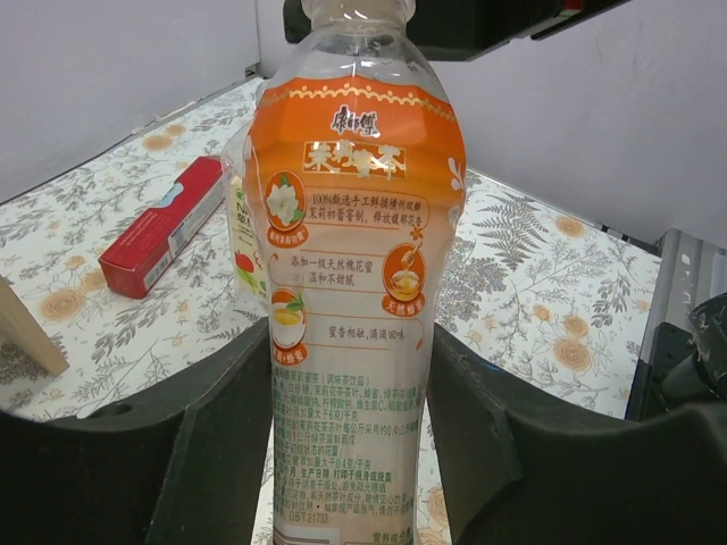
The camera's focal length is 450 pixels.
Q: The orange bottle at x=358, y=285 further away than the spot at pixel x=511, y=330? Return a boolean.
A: False
